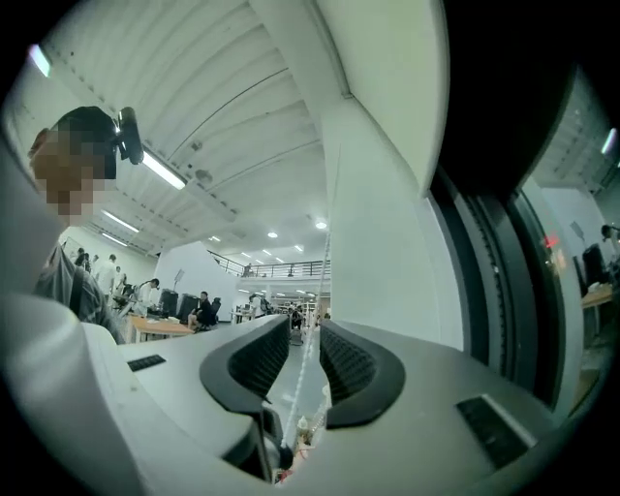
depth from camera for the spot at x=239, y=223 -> ~2166 millimeters
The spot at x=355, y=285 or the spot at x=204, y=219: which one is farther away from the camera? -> the spot at x=204, y=219
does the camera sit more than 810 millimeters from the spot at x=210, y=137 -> yes
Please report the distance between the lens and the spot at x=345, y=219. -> ~324 millimeters
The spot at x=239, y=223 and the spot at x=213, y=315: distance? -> ~2879 millimeters
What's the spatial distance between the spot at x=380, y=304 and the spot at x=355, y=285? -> ~57 millimeters
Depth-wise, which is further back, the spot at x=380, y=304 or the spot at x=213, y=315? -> the spot at x=213, y=315
